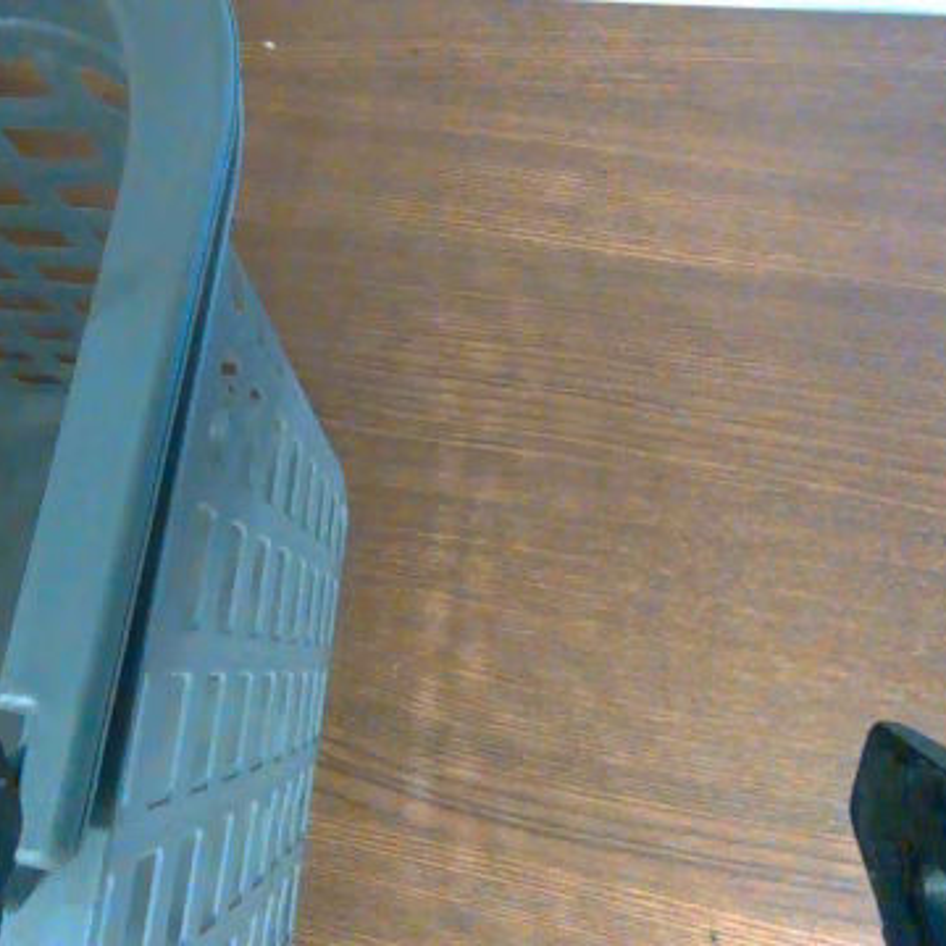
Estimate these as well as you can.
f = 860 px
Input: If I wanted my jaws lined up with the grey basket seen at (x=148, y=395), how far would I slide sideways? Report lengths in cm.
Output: Left: 4.1 cm
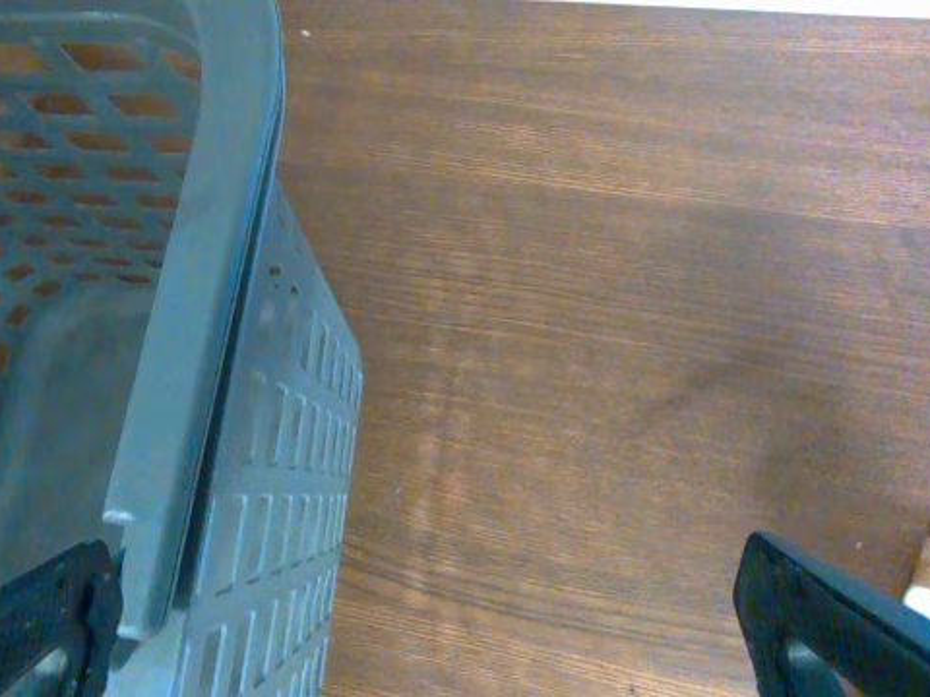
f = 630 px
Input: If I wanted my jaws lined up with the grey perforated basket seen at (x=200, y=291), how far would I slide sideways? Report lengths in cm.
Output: Left: 4.4 cm
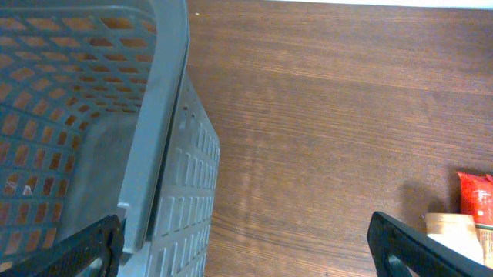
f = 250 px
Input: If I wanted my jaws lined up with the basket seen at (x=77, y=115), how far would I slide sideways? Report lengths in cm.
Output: Left: 25.5 cm
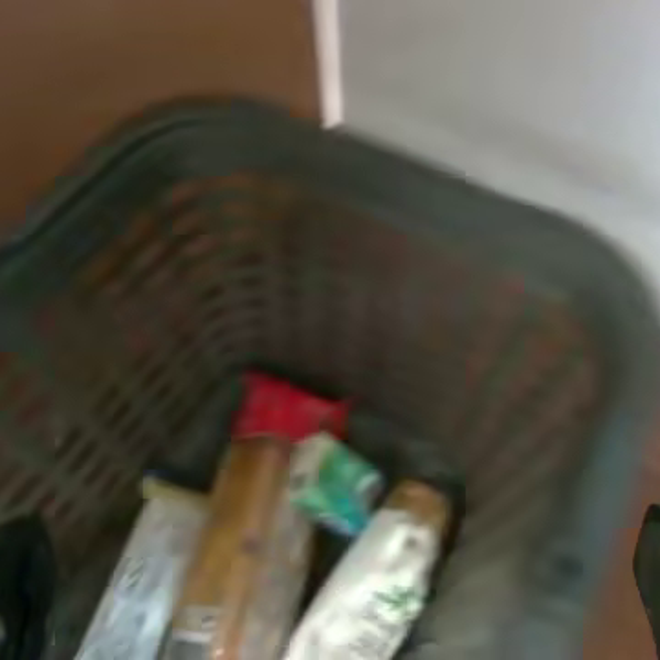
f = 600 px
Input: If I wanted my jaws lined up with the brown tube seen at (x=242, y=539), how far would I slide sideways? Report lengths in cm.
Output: Left: 7.2 cm
